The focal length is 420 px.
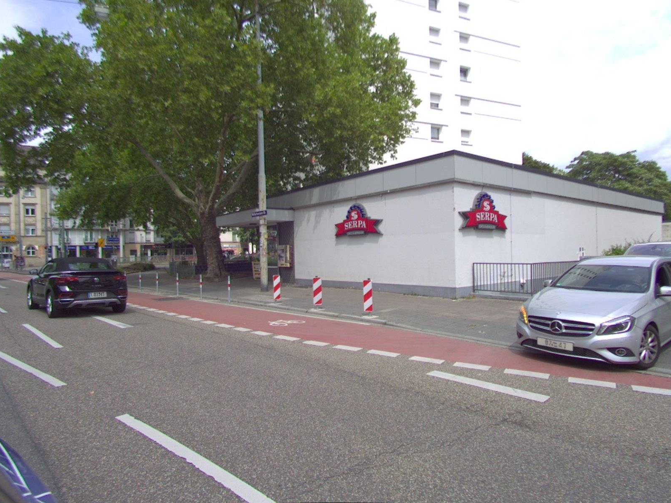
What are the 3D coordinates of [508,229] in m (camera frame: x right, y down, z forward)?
(6.08, -0.74, 14.63)

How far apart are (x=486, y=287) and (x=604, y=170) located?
225 feet

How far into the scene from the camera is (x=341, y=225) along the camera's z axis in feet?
55.2

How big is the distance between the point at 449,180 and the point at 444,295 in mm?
3455

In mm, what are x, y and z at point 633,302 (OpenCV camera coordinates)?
(4116, 682, 5725)

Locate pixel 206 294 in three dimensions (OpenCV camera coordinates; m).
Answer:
(-4.99, 1.61, 16.24)

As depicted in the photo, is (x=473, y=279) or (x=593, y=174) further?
(x=593, y=174)

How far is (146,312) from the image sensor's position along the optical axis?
10.6 meters

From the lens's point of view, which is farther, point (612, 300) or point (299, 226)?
point (299, 226)

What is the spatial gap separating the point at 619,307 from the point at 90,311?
37.2 feet

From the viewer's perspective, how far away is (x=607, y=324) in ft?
18.4

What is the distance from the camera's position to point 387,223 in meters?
15.0

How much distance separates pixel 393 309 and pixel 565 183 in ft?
37.4

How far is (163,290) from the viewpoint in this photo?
18.3 metres

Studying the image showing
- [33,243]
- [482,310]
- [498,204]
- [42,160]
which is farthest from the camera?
[33,243]

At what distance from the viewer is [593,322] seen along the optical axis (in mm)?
5770

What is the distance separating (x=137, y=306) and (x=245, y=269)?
60.0ft

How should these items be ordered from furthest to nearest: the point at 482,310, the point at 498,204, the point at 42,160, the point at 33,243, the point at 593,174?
the point at 33,243 → the point at 593,174 → the point at 42,160 → the point at 498,204 → the point at 482,310

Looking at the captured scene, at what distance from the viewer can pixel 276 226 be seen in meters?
20.8

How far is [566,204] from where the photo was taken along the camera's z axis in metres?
17.6

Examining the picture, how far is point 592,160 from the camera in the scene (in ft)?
201

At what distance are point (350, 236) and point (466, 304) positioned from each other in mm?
6473

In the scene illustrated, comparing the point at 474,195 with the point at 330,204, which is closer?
the point at 474,195
